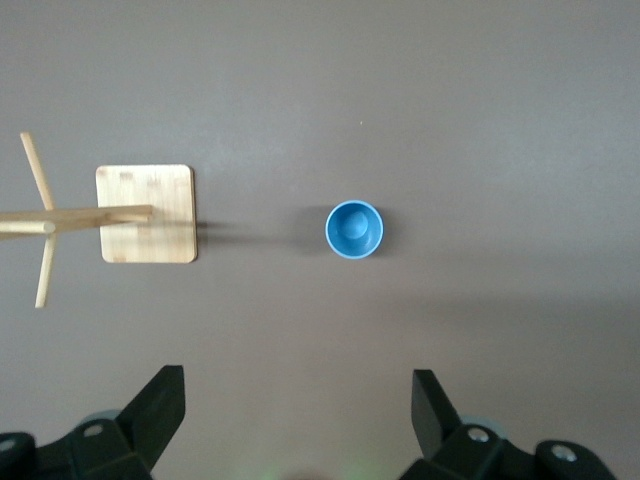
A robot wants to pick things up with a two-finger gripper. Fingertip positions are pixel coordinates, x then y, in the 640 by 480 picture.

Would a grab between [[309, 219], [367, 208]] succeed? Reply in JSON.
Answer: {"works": false, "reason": "finger_hits_object"}

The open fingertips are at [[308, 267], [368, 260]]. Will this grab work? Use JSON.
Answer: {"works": false, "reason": "slips"}

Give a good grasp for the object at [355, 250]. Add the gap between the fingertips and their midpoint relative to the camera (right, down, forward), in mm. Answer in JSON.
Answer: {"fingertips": [[324, 237], [383, 217]], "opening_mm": 90, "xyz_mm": [44, -24, 563]}

